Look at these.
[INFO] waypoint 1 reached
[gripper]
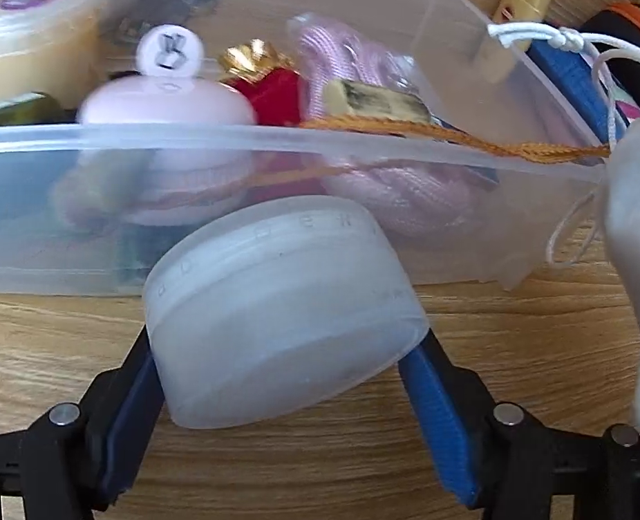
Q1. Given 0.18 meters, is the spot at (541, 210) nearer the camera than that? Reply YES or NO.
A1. YES.

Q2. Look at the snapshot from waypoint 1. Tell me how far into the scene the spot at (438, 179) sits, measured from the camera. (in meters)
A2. 0.104 meters.

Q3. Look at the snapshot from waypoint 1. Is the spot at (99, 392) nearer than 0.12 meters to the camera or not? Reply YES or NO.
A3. YES.

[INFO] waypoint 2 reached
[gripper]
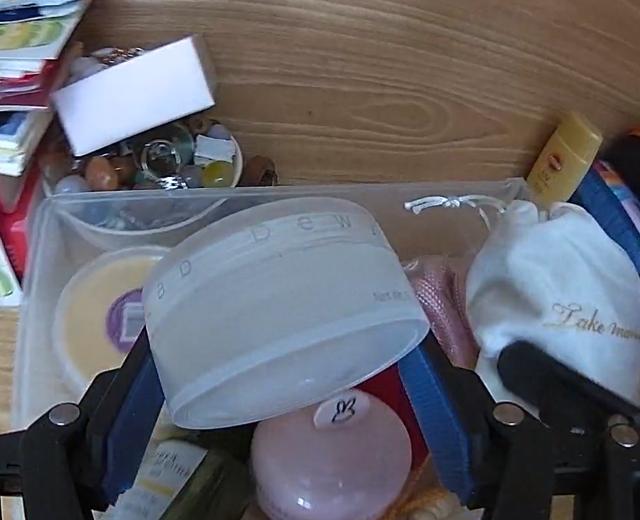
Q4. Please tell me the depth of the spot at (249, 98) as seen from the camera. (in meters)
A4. 0.250 meters.

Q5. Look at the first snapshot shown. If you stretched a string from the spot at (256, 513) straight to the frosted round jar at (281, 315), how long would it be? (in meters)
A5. 0.070 meters.

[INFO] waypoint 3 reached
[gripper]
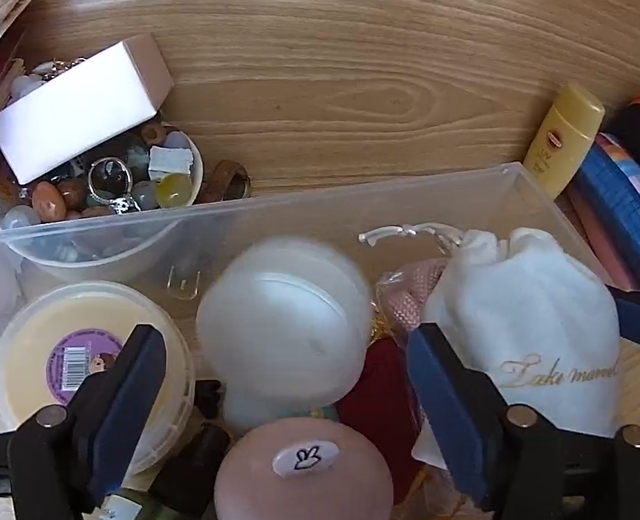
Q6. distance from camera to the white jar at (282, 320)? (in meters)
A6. 0.139 meters.

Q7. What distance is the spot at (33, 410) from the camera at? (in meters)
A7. 0.101 meters.

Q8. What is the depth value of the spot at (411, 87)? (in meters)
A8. 0.254 meters.

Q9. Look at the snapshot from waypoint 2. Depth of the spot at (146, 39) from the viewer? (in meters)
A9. 0.204 meters.

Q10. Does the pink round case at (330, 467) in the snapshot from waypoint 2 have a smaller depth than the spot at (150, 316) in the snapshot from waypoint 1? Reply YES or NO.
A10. NO.

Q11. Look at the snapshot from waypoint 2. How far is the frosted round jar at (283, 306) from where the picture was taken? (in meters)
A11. 0.077 meters.

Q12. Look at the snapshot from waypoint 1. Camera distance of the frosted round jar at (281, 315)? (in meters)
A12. 0.079 meters.

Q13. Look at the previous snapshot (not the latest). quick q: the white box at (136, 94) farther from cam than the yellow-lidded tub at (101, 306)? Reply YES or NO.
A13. YES.

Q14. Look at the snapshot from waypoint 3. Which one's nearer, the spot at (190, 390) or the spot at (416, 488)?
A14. The spot at (190, 390).

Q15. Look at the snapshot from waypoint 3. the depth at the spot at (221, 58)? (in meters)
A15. 0.208 meters.

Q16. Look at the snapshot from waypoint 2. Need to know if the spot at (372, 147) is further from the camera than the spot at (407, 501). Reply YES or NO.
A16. YES.

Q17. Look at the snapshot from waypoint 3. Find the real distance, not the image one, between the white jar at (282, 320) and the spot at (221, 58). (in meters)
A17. 0.151 meters.

